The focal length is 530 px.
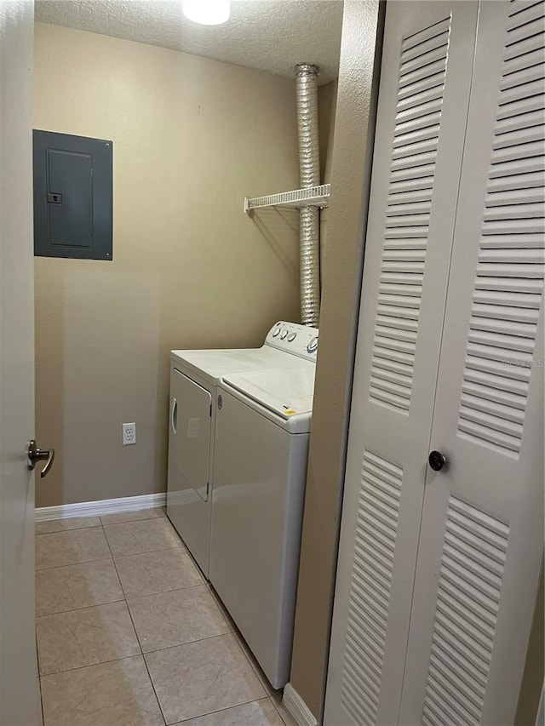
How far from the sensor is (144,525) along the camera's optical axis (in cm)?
283

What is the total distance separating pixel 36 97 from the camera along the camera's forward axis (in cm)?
244

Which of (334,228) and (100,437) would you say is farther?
(100,437)

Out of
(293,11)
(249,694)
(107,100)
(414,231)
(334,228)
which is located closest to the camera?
(414,231)

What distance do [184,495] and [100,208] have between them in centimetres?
148

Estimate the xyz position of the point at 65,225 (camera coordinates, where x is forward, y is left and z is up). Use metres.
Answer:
(2.56, 1.01, 0.67)

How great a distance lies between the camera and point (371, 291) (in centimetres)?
133

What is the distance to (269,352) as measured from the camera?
9.33ft

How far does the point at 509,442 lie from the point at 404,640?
572 mm

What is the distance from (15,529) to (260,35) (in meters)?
2.29

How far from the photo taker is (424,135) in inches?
45.2

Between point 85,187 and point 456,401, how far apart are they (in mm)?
2170

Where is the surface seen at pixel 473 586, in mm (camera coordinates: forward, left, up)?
(1060, -402, -449)

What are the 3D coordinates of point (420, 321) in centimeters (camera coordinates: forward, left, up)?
(118, -33, 9)

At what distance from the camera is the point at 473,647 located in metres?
1.06

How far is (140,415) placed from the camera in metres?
2.90

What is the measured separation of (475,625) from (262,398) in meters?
0.96

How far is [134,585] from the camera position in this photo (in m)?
2.32

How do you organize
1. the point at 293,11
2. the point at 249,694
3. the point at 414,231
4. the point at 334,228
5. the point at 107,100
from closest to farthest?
the point at 414,231, the point at 334,228, the point at 249,694, the point at 293,11, the point at 107,100

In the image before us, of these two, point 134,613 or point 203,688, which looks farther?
point 134,613

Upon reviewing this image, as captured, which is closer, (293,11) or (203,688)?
(203,688)

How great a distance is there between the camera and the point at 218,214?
2.87 meters

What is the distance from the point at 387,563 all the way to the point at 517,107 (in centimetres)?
102
